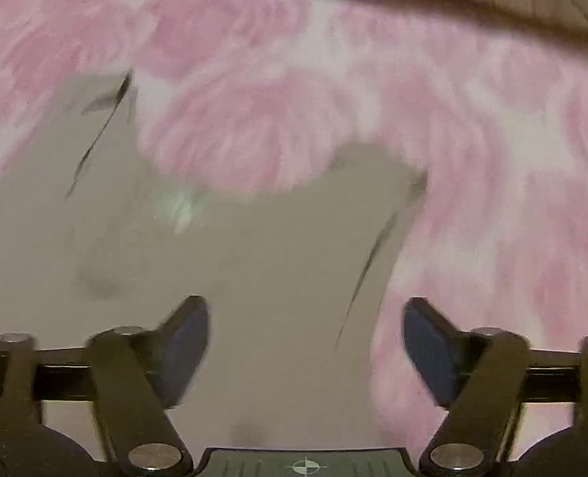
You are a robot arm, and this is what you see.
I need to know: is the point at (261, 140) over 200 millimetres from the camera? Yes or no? Yes
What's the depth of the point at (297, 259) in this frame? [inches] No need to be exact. 11 inches
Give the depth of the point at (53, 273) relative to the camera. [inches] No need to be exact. 11 inches
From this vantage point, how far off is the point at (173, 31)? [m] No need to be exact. 0.38 metres
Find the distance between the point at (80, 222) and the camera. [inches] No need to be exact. 12 inches
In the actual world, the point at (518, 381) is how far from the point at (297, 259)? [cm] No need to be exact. 21 centimetres
